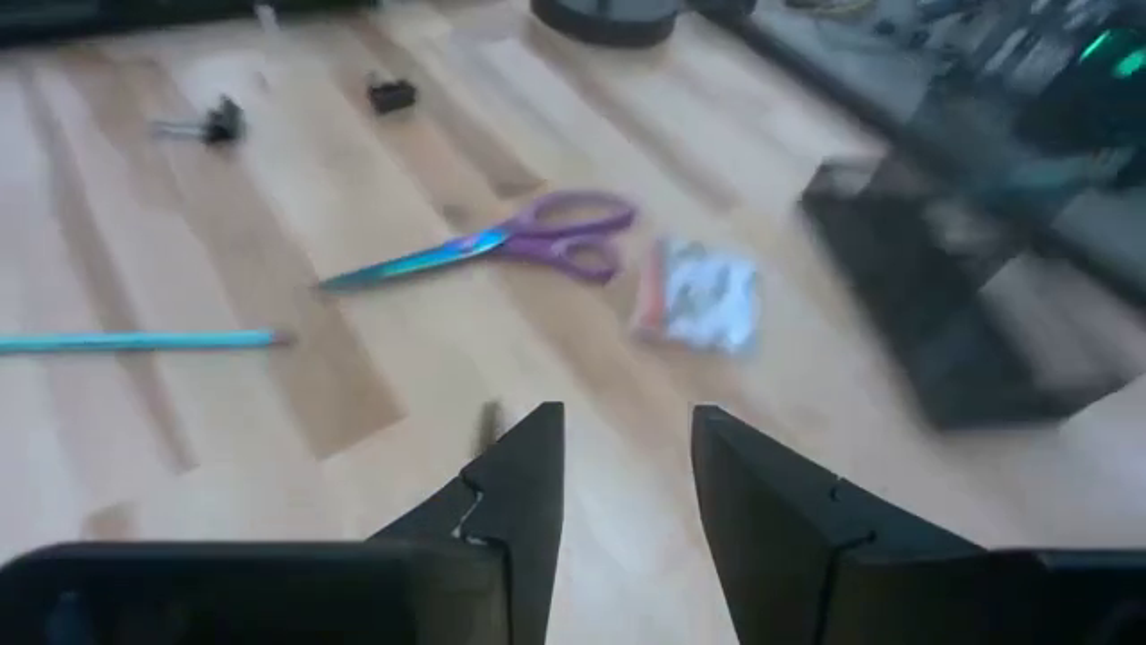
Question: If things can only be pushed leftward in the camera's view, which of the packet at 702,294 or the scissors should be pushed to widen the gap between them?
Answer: the scissors

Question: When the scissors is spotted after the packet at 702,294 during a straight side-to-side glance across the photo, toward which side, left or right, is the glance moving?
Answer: left

